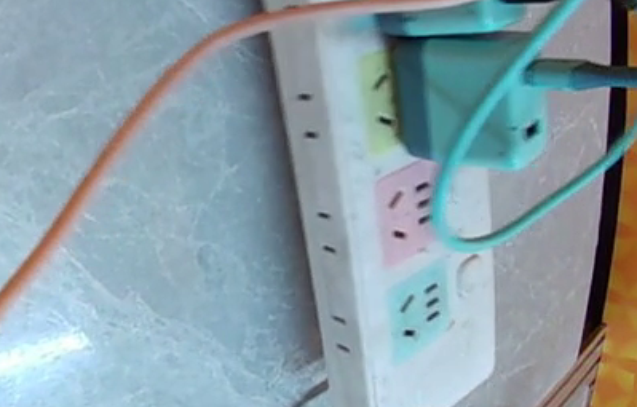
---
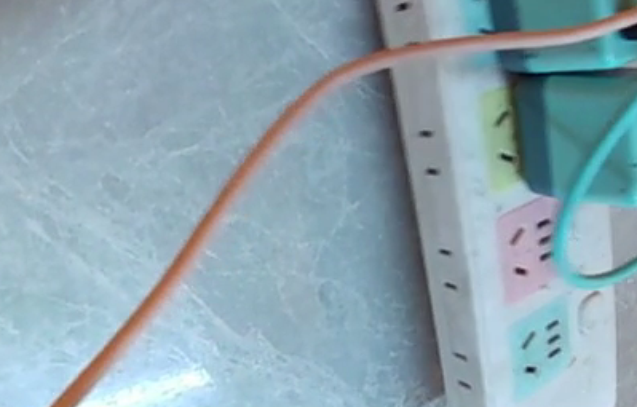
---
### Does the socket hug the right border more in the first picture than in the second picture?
no

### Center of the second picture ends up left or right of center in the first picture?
left

